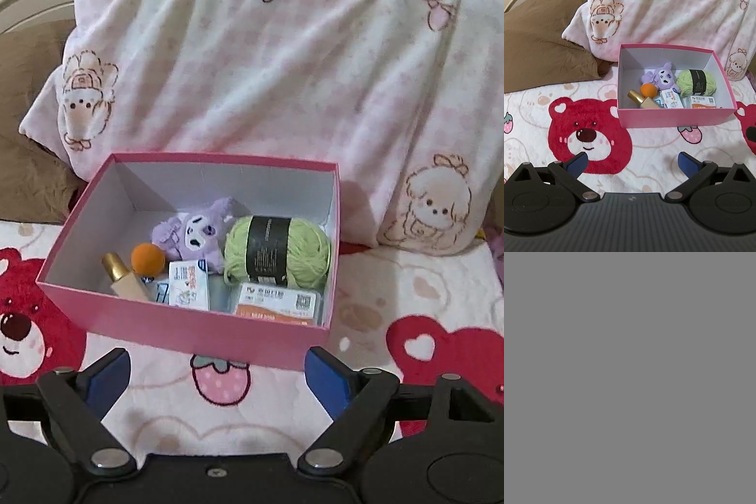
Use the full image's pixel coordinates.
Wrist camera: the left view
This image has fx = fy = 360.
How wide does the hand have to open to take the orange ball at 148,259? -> 4.5 cm
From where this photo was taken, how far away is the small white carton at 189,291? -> 39.3 cm
